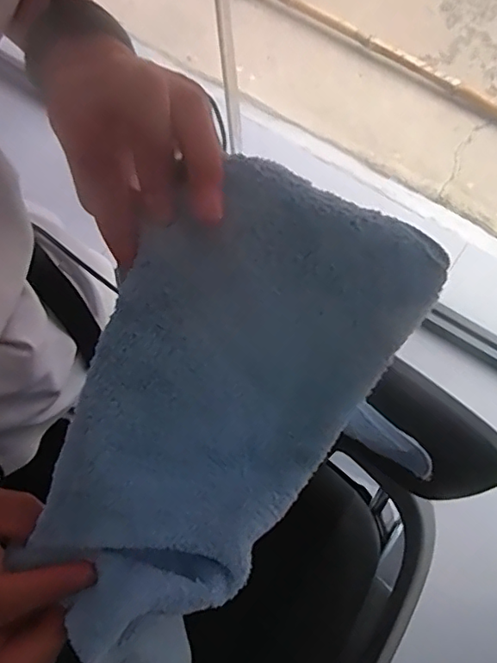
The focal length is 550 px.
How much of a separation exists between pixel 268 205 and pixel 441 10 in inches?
73.41

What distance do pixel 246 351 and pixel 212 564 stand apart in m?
0.091

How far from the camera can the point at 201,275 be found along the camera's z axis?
220 mm

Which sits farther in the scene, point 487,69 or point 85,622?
point 487,69

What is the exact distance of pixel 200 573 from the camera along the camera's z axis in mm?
217

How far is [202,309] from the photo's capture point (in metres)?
0.219

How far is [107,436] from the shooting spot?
0.219 metres

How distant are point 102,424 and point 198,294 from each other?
6.5 cm

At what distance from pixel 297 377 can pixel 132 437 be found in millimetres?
76

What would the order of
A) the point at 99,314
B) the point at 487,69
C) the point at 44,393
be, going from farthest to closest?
the point at 487,69, the point at 99,314, the point at 44,393

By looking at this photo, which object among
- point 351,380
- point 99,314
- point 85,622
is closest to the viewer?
point 85,622

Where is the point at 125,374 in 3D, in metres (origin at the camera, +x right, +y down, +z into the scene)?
(-0.050, 0.019, 0.219)

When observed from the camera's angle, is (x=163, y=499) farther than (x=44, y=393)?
No

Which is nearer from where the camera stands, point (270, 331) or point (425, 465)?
point (270, 331)

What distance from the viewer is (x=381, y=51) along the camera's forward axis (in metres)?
1.678

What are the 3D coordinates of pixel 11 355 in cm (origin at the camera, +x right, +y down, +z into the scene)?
(-19.5, 2.2, 44.1)

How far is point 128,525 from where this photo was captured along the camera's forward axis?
215mm

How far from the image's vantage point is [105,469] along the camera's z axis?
0.217m

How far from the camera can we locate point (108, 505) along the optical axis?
0.217 m

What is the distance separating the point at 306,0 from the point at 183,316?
5.948 ft

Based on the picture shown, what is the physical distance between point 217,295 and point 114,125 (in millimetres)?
79

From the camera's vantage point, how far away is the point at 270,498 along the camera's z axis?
0.235 meters

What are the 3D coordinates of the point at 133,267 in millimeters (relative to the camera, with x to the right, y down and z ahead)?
(-46, -24, 221)
